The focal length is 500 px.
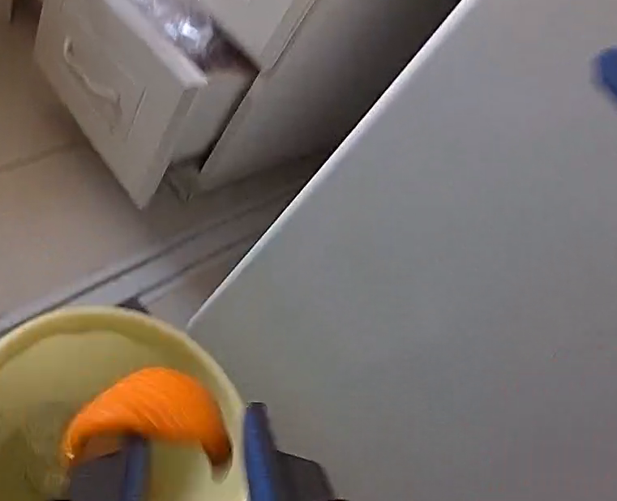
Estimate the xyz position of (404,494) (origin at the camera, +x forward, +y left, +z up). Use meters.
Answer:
(0.489, -0.115, -0.257)

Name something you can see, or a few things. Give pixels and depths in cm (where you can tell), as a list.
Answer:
- pale yellow bin (1, 415): 32.3 cm
- open drawer (114, 74): 55.7 cm
- orange peel (151, 407)

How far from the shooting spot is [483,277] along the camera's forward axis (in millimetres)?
343

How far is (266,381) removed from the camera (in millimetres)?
528

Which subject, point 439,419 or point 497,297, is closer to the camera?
point 497,297

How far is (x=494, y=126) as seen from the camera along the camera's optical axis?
11.48 inches

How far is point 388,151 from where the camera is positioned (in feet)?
1.115

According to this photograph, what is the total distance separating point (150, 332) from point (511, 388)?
292mm

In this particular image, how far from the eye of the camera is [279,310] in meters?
0.469

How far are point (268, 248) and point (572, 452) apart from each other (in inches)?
12.62

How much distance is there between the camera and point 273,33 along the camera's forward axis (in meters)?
0.521

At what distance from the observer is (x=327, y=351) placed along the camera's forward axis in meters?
0.462

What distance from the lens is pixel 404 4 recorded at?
579 millimetres

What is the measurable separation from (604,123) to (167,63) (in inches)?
16.78

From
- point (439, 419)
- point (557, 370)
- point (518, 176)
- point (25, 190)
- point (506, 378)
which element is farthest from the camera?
point (25, 190)

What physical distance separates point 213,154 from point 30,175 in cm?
27.4

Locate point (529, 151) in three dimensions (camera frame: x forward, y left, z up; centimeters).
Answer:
(28.6, -14.0, 6.2)

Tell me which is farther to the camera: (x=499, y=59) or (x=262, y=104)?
(x=262, y=104)
